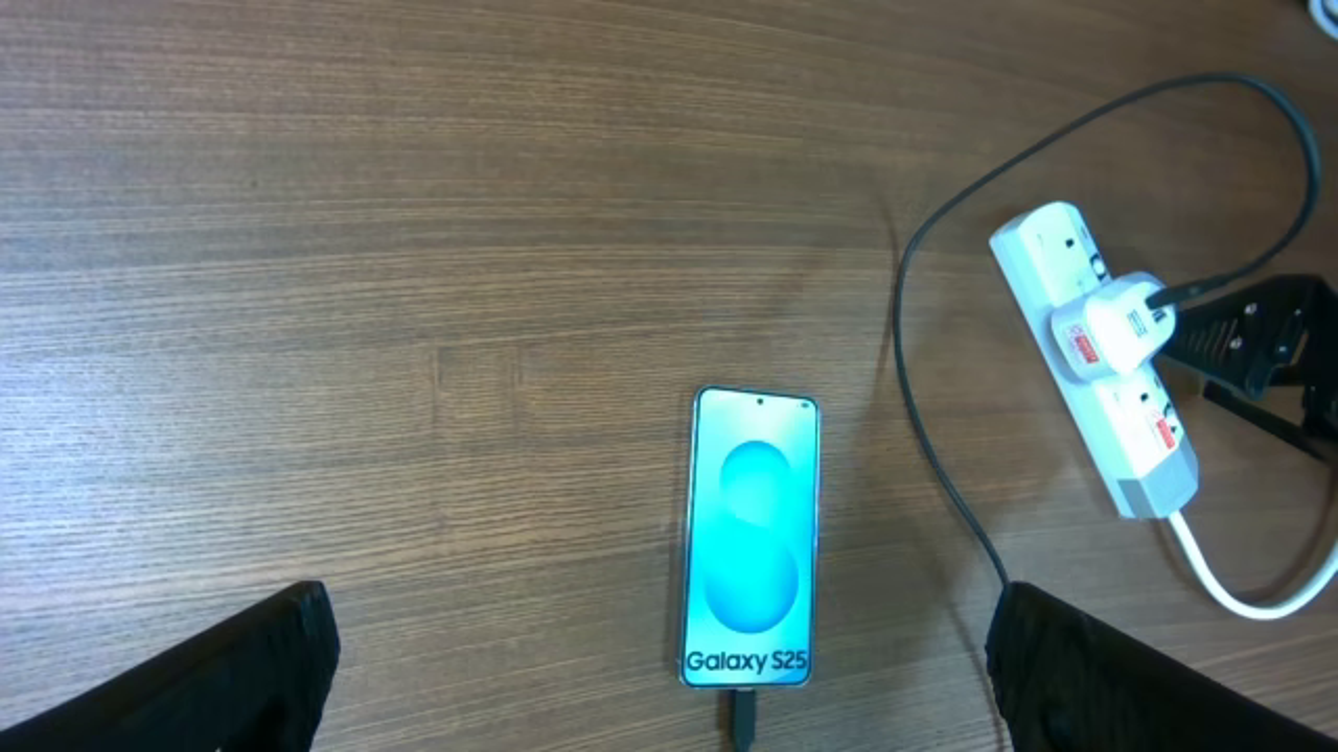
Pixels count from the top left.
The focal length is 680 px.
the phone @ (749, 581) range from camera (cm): 33.7
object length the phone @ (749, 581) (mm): 145
